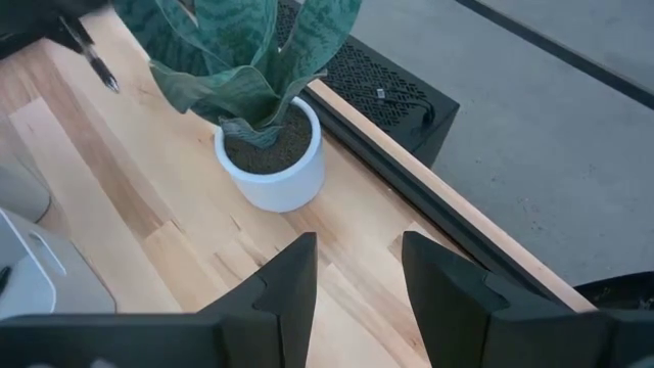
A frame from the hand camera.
If the black pen at (92, 56) started tipping sideways toward the potted plant at (276, 173), which side of the black pen at (92, 56), left or right as the camera sees it, would need a brace?
A: right B: left
A
Reading the photo as a north-up map, which of the black pen at (92, 56) or the potted plant at (276, 173) would you reach first when walking in from its northern edge?
A: the potted plant B: the black pen
B
If this image were projected onto a see-through screen, is the black pen at (92, 56) on the left or right for viewers behind the screen?
A: left B: right
B
If a horizontal line swept down the image from its top edge, which would it touch first, the potted plant at (276, 173) or the black pen at (92, 56)?
A: the potted plant B: the black pen
B
